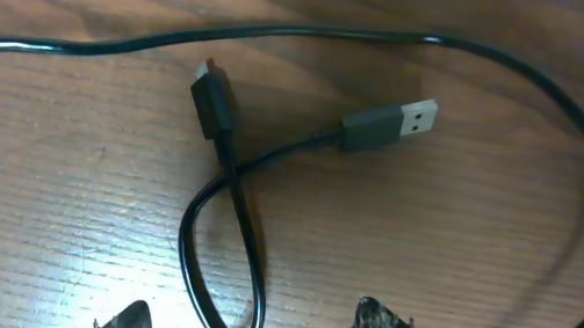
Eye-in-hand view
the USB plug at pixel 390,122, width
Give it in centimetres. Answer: It's about 1.4cm across.
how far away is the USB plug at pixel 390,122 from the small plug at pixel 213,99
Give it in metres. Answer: Around 0.067m.
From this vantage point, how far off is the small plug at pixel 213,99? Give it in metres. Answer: The small plug at pixel 213,99 sits about 0.134m away.
